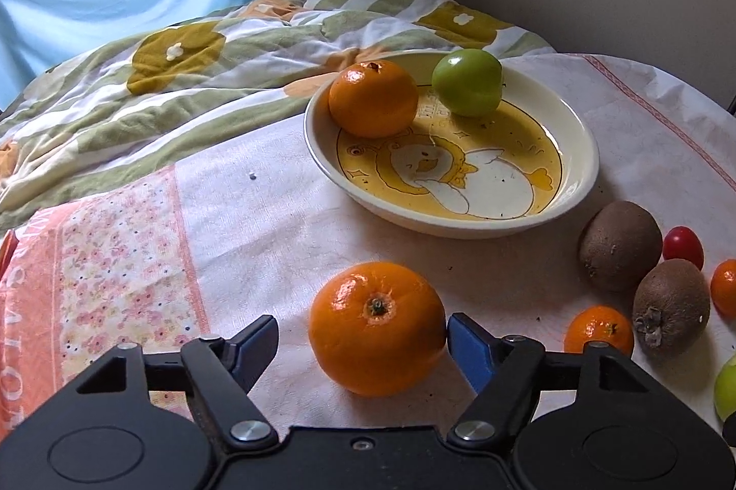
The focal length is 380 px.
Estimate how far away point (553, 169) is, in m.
0.241
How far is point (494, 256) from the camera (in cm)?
20.8
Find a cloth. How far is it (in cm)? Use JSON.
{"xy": [267, 239], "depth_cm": 22.3}
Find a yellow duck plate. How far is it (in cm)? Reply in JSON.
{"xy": [580, 183], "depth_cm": 19.8}
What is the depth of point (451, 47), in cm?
71.8
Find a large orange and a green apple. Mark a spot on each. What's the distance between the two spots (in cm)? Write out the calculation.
Large orange: at (377, 326), depth ≈ 13.5 cm
Green apple: at (467, 82), depth ≈ 24.9 cm
Gap in the image plane ≈ 15.9 cm
Depth gap = 24.9 - 13.5 = 11.4 cm
Distance = sqrt(gap in the image plane^2 + depth gap^2) = sqrt(15.9^2 + 11.4^2) = 19.6 cm
